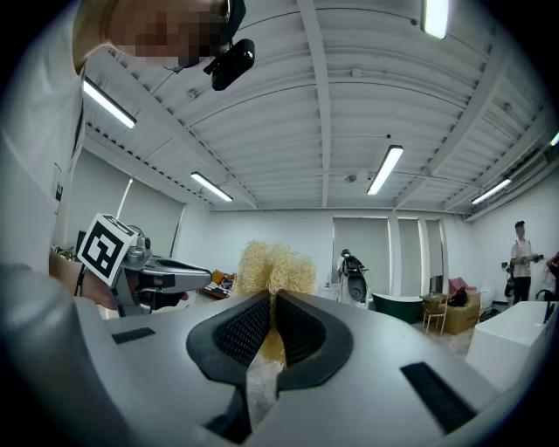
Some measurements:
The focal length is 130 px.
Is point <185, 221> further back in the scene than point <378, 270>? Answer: Yes
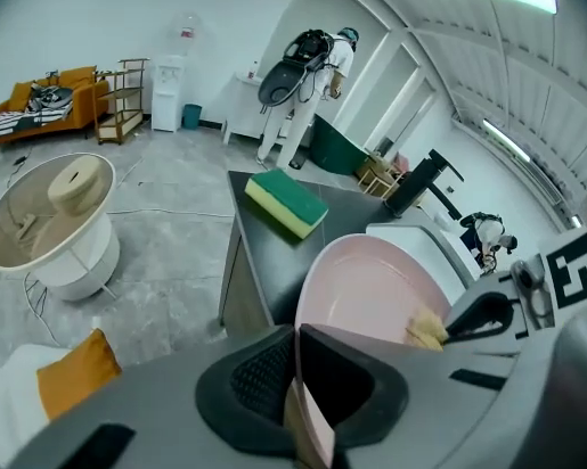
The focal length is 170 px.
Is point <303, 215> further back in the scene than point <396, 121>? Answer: No
